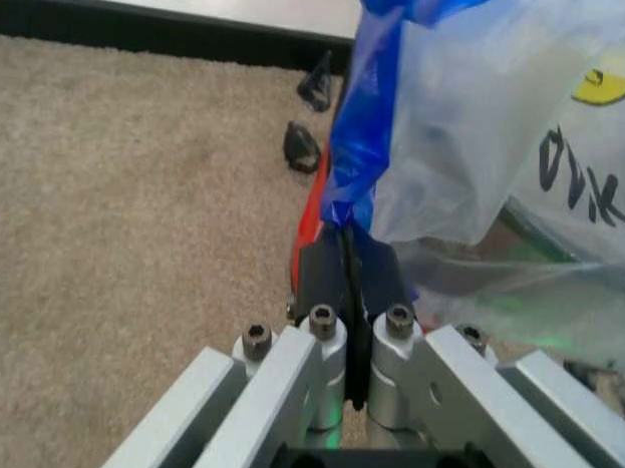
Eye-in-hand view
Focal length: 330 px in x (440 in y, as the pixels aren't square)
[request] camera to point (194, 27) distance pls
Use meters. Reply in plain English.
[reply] It's roughly 0.436m from the lens.
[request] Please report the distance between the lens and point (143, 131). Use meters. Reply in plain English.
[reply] 0.397m or so.
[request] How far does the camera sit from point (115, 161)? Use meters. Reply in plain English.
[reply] Somewhere near 0.373m.
